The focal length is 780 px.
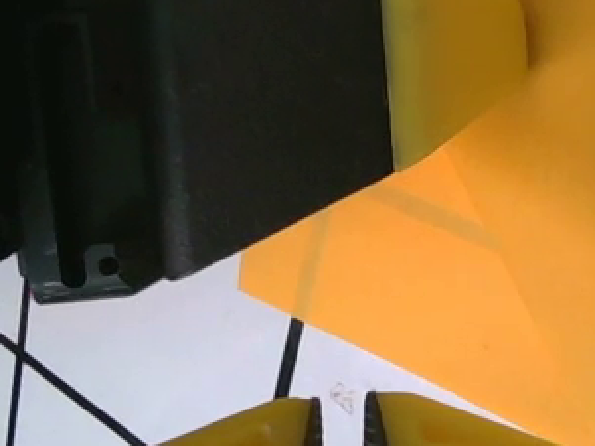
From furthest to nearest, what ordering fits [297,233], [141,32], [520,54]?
[297,233] > [520,54] > [141,32]

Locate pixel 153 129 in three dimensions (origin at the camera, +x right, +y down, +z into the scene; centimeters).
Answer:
(-2.0, -1.3, 10.6)

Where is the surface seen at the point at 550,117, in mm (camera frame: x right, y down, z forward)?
(47, -19, 141)

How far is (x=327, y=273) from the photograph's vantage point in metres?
0.18

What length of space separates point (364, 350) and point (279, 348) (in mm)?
25

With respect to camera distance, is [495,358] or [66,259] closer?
[66,259]

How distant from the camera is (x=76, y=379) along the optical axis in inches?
9.64

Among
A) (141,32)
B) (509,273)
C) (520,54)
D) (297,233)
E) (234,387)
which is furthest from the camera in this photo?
(234,387)

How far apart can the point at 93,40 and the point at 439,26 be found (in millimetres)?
50

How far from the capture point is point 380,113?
0.11 meters

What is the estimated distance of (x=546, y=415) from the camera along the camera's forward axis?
154 mm

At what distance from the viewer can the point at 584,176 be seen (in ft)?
0.46

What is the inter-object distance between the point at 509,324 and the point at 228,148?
0.253 feet

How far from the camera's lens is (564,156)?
14.1 centimetres

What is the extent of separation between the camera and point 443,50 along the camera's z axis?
4.45 inches

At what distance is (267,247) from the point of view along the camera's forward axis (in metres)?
0.19

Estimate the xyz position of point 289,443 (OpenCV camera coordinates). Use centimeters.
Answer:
(-0.1, 2.1, 7.8)

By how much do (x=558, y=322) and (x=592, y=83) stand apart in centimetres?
4.6

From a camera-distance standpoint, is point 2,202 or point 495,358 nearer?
point 2,202

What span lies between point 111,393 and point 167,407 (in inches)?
0.90

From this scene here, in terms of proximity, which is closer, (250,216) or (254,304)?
(250,216)

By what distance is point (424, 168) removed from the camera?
0.522ft
